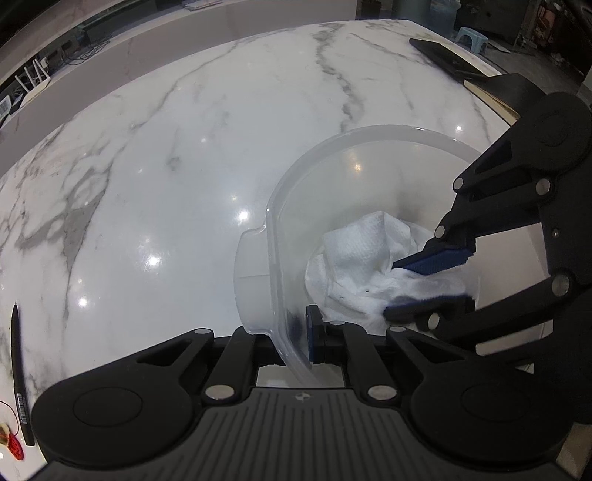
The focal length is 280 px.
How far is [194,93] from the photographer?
25.8cm

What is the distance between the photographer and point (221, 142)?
21.6 cm

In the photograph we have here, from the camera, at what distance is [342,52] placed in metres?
0.30

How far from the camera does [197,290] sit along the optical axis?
0.16 metres

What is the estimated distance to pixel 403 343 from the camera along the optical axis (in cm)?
8.5

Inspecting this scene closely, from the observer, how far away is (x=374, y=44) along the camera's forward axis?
0.33m

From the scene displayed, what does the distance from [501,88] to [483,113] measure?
3.28 inches

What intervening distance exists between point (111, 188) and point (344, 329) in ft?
0.73

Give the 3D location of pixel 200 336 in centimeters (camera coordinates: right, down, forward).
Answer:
(-3.7, 3.3, 9.2)

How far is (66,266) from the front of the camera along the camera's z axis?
163 millimetres

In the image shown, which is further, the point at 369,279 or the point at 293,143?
the point at 293,143

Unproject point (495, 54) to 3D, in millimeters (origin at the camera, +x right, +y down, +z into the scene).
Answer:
(1409, -1393, 1236)

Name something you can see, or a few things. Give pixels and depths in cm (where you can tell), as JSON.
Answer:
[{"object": "white marble counter", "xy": [185, 147], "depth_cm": 21.4}, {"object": "crumpled white paper towel", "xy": [355, 255]}, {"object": "translucent plastic bowl", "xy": [369, 133]}, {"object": "black pen", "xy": [17, 370]}]

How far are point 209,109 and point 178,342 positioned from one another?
0.23 meters

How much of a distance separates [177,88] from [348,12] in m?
1.31

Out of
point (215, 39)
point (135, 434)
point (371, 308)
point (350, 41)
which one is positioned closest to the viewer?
point (135, 434)

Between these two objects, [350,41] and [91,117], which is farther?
[350,41]

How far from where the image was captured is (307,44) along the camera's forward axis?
31.6cm
